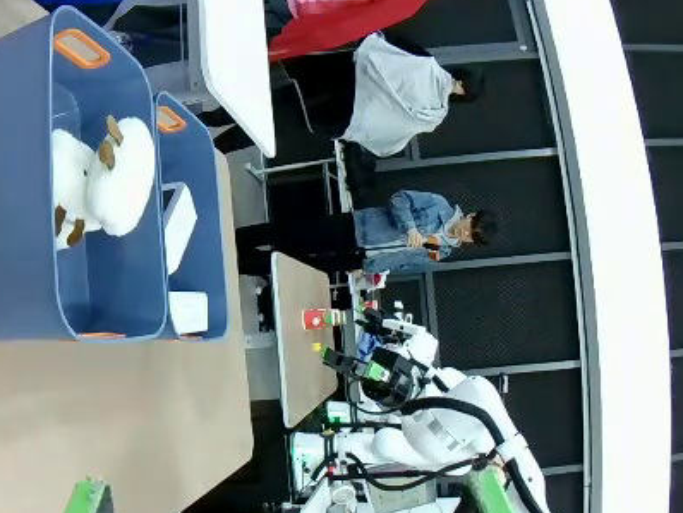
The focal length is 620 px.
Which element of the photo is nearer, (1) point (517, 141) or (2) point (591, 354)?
(2) point (591, 354)

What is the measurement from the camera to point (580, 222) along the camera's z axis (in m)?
4.395

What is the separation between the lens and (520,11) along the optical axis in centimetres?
503.6

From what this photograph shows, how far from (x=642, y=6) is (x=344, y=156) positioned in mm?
2763

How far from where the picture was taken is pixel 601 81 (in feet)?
14.523

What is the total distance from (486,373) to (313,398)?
2.421m

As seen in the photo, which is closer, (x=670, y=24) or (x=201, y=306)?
(x=201, y=306)

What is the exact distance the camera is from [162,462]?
0.747 metres

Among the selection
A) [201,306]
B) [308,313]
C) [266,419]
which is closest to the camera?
[201,306]

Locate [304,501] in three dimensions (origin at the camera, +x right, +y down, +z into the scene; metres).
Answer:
(-0.121, 0.852, 2.054)

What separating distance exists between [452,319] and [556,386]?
93.3 centimetres

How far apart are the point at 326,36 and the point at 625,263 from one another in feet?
9.319

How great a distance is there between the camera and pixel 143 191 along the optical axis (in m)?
0.538

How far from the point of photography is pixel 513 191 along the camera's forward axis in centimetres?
469.6

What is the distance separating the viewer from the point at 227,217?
1173 millimetres

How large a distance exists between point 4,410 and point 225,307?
14.39 inches

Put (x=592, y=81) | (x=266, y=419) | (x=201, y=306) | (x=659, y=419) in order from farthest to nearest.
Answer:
(x=592, y=81)
(x=659, y=419)
(x=266, y=419)
(x=201, y=306)

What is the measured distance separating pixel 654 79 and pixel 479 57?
1451 mm

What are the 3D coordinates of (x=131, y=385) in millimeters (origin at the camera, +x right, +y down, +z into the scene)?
(-248, 150, 698)

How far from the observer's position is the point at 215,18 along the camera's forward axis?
1.332 meters

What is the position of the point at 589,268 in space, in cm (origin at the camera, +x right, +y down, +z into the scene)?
(179.3, 5.5, 428.1)

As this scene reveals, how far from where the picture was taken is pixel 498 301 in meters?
4.561

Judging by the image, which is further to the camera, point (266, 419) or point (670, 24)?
point (670, 24)
